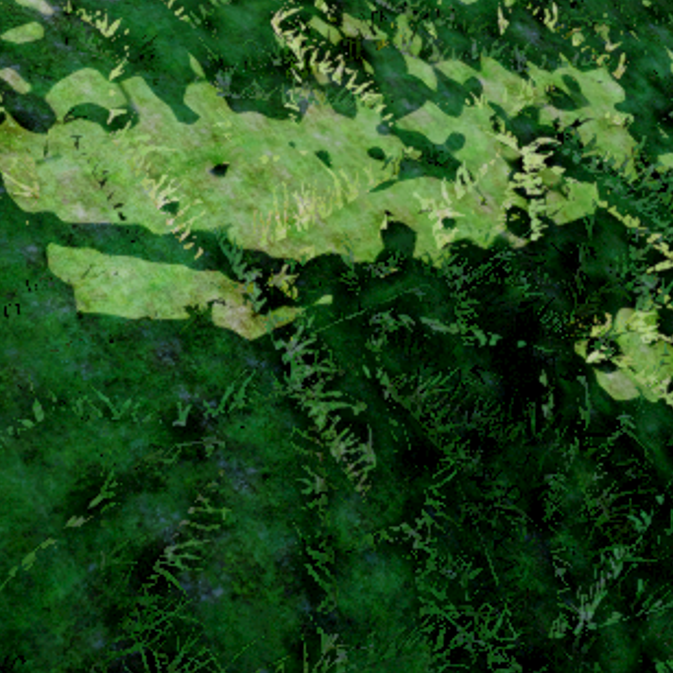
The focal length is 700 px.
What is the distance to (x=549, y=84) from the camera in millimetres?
5879

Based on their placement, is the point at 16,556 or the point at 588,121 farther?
the point at 588,121

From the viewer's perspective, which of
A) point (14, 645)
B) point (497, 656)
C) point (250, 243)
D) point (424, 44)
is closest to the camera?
point (14, 645)

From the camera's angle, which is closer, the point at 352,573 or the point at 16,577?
the point at 16,577

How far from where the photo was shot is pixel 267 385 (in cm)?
414

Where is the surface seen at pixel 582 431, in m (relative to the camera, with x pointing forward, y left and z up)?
(4.43, -1.59, -0.59)

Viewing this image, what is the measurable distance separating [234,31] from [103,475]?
3310mm

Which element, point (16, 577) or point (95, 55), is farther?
point (95, 55)

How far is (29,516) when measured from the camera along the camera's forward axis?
3.60m

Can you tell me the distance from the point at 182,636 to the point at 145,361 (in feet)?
4.55

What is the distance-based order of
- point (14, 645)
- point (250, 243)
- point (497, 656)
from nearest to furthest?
point (14, 645) < point (497, 656) < point (250, 243)

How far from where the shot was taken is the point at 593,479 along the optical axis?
4.42 meters

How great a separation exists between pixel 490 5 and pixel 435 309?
3345 millimetres

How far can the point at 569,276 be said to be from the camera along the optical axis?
505 cm

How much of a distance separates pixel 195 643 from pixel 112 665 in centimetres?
36

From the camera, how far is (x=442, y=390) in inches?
164

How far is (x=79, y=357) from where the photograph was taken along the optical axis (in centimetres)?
394

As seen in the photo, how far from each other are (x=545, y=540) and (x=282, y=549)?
5.10 ft

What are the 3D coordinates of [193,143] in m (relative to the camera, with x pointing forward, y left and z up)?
(4.66, 0.93, 1.31)

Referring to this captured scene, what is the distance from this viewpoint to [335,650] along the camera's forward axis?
370cm

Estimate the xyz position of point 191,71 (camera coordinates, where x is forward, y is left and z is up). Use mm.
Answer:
(4895, 1008, 1895)

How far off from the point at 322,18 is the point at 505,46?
1707 mm

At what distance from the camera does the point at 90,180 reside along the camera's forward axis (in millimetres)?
4368
